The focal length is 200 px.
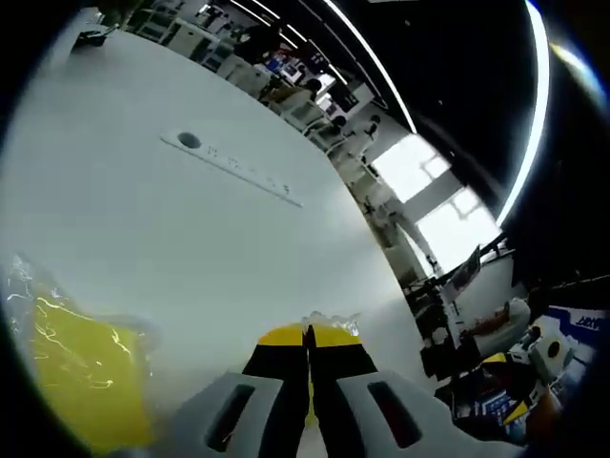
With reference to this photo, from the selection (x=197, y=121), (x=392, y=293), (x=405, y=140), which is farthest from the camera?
(x=405, y=140)

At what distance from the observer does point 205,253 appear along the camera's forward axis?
0.590 ft

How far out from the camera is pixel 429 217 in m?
4.214

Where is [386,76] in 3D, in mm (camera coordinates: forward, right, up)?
(3205, 1685, 3304)

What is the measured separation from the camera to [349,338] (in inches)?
3.14

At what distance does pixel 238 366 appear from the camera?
13.3 cm

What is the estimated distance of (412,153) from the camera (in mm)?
4689

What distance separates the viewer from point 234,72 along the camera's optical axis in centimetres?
177.2

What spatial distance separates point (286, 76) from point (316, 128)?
1.029 meters

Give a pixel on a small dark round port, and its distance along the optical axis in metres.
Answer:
[189,140], 0.250 metres

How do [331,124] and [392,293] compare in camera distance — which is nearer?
[392,293]

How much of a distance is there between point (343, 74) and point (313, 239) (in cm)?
725.0

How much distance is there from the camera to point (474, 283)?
9.258ft

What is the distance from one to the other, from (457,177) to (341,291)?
17.341 ft

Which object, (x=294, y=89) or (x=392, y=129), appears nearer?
(x=294, y=89)

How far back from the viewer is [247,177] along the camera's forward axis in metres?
0.320

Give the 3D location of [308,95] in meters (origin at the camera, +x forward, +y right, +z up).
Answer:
(2.034, -0.005, 1.593)

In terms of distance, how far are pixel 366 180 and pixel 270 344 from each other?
4.884 m
